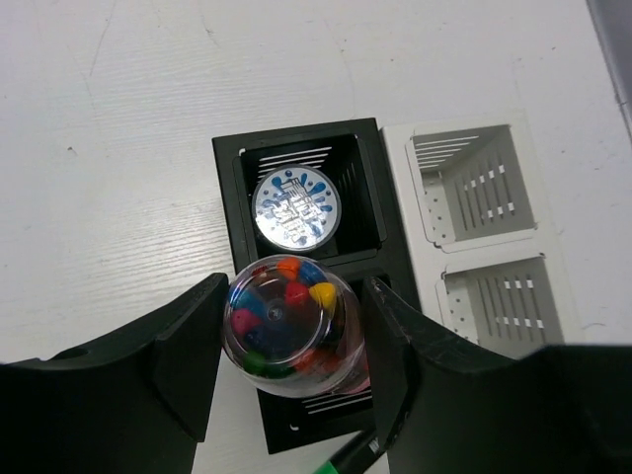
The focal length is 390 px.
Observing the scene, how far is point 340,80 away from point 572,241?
0.985 feet

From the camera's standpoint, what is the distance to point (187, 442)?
3.96 inches

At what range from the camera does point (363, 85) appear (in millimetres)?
400

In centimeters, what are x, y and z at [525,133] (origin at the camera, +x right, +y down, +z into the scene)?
(15.2, -7.5, 26.9)

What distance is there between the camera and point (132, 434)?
0.07m

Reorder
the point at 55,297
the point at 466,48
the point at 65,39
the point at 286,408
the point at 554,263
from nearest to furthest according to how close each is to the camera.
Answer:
the point at 286,408 < the point at 554,263 < the point at 55,297 < the point at 65,39 < the point at 466,48

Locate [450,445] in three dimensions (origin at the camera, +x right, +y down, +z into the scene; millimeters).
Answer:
(23, 33, 61)

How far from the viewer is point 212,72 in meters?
0.38

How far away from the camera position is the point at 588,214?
16.49 inches

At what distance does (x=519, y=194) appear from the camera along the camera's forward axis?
0.27 meters

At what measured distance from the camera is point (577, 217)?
416mm

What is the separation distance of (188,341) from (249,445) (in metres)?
0.28

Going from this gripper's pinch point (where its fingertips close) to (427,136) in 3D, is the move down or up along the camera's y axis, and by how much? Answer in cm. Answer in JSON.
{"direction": "up", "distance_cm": 8.7}

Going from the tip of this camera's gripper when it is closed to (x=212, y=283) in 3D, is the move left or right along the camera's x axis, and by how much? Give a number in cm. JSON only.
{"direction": "left", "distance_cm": 2.7}

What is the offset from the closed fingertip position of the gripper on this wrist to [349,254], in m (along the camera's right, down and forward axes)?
(0.030, -0.008, 0.089)

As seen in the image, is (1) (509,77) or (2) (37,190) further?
(1) (509,77)

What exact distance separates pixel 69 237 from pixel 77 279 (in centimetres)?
3.8

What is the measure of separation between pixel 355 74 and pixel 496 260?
0.816 ft

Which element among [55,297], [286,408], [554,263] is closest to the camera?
[286,408]

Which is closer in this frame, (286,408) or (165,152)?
(286,408)

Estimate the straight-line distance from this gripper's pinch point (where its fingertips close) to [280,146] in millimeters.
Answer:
123

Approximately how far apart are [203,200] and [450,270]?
0.740ft

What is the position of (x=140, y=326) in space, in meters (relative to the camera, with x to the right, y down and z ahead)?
(-0.041, 0.021, 0.093)

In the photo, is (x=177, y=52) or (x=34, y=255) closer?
(x=34, y=255)

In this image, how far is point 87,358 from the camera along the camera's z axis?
69 millimetres

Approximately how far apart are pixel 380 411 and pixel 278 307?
4.3cm

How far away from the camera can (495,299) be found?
321 mm
